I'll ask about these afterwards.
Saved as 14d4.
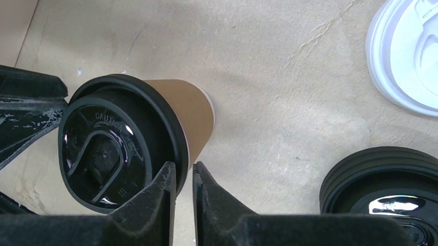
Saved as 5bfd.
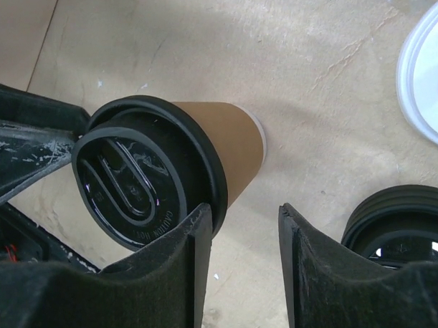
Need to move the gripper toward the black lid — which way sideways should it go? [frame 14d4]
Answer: Left.
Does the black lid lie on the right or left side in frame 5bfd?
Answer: Left.
